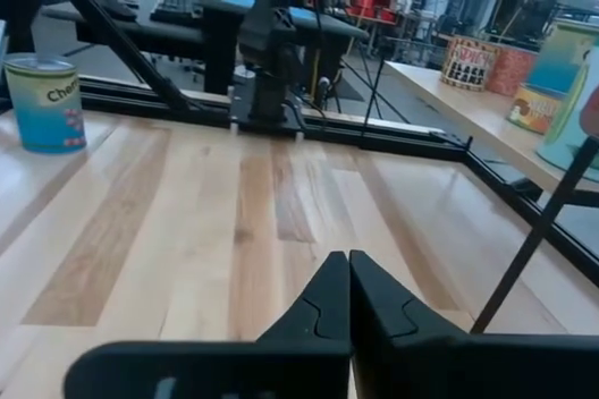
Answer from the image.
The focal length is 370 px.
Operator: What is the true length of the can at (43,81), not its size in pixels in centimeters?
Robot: 10.4 centimeters
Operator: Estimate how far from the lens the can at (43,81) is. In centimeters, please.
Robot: 38.1 centimeters
